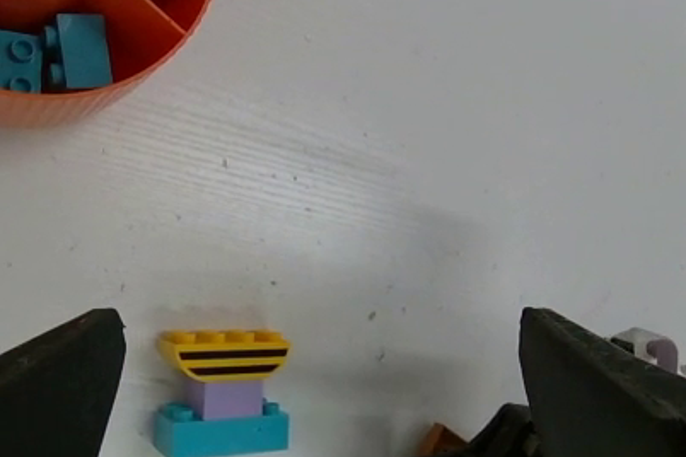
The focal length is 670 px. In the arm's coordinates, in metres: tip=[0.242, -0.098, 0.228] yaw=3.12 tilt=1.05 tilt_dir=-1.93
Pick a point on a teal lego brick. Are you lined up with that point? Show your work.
Teal lego brick: pixel (185, 437)
Spot straight below the gripper: (113, 309)
Offset right in the picture ≈ 0.029 m
Offset up in the picture ≈ -0.063 m
Picture right, in the arm's axes = (cos(yaw), sin(yaw)) = (cos(3.12), sin(3.12)) = (-1.000, 0.022)
Picture up, in the arm's axes = (-sin(yaw), cos(yaw)) = (-0.022, -1.000)
Move = offset right * picture right + offset up * picture up = 0.029 * (-1.000, 0.022) + (-0.063) * (-0.022, -1.000) = (-0.028, 0.064) m
New position = tip + move = (0.242, -0.098) + (-0.028, 0.064) = (0.214, -0.034) m
Distance to move = sqrt((-0.028)^2 + 0.064^2) = 0.070 m
Lined up (within 0.02 m)? 0.070 >= 0.02, so no
